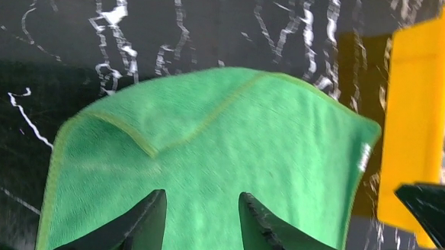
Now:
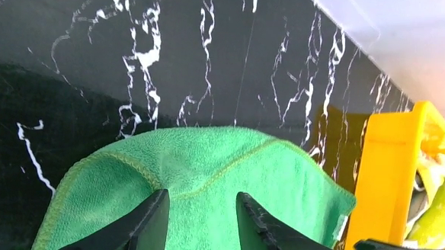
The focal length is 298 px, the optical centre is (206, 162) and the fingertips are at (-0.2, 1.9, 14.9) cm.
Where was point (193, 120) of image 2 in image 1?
[174, 67]
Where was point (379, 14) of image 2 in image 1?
out of view
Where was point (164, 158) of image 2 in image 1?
[145, 111]
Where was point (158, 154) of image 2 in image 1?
[138, 109]
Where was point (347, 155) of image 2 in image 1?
[368, 82]
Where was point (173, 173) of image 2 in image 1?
[157, 124]
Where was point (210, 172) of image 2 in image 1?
[200, 117]
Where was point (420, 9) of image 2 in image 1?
out of view
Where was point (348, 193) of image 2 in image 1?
[371, 122]
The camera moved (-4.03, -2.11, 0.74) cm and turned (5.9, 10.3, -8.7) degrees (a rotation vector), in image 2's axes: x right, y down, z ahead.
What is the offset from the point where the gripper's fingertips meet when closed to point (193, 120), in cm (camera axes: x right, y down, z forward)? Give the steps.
Same point in image 1: (174, 67)
Lens distortion: small
With the camera's turn undone = (174, 67) rotated by (-5.9, -10.3, 8.7) degrees = (133, 90)
Parallax in x = 133 - 193 = -60 px
Pixels from centre = 133 - 206 = -73 px
Depth = (focal length * move right - pixels from centre * move ahead) / parallax = (298 * (-4.03) - (-73) * 0.74) / (-60) = (-1200.94 - (-54.02)) / (-60) = -1146.92 / (-60) = 19.1 cm
Right of the camera = (x - centre x) * depth / focal length = (193 - 206) * 19.1 / 298 = -0.8 cm
Down from the camera = (y - centre y) * depth / focal length = (120 - 162) * 19.1 / 298 = -2.7 cm
From the fingertips = (right, down, depth) - fingertips = (-0.8, -2.7, 19.1) - (-0.2, 1.9, 14.9) = (-0.6, -4.6, 4.2) cm
If I closed now, would that point be between the fingertips? no
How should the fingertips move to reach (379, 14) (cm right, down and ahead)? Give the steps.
Same point in image 1: out of view, so can't triangulate
Depth by eye: about 26.9 cm
Right of the camera: about 15.8 cm
Down from the camera: about -13.6 cm
From the fingertips = (right, down, depth) - fingertips = (15.8, -13.6, 26.9) - (-0.2, 1.9, 14.9) = (16.0, -15.5, 12.0) cm
If I closed now, would that point be between the fingertips? no
